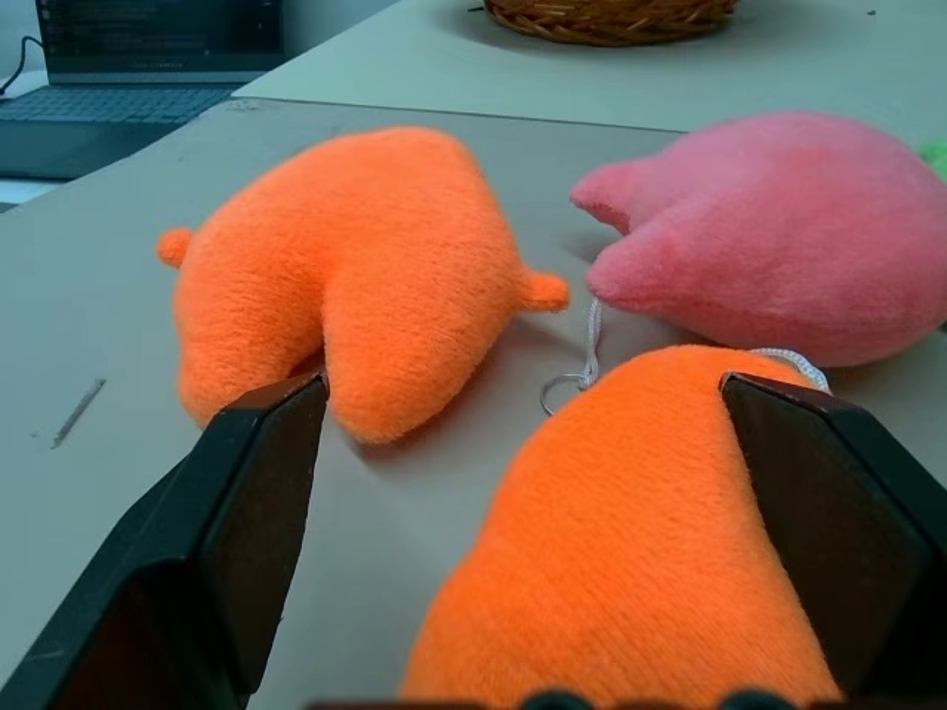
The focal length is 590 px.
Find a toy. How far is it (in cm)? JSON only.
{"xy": [370, 250], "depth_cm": 15.1}
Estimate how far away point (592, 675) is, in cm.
7.5
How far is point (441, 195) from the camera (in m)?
0.160
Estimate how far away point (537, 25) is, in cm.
40.9
